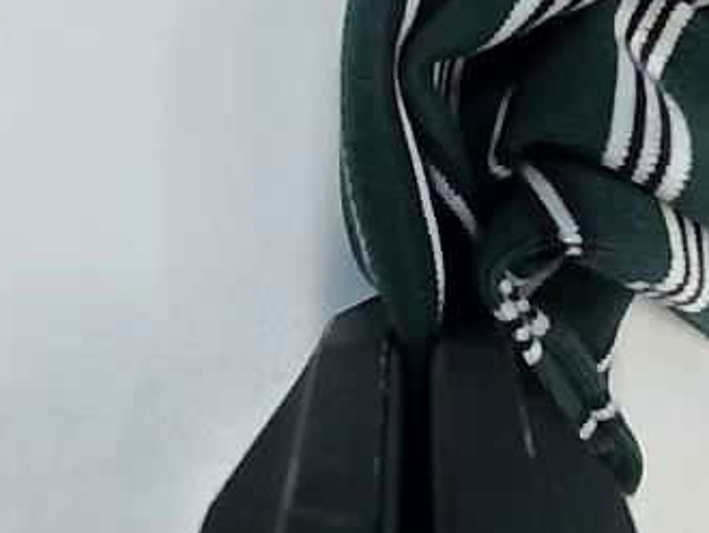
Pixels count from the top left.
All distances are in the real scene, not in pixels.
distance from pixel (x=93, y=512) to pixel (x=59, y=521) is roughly 0.2 inches
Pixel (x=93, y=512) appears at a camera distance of 3.8 inches.
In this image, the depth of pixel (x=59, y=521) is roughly 3.8 inches.
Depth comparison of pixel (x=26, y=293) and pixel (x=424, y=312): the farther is pixel (x=26, y=293).
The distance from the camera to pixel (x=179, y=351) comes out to 4.0 inches.
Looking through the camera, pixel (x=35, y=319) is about 4.1 inches away.
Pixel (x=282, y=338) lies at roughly 4.0 inches from the camera.
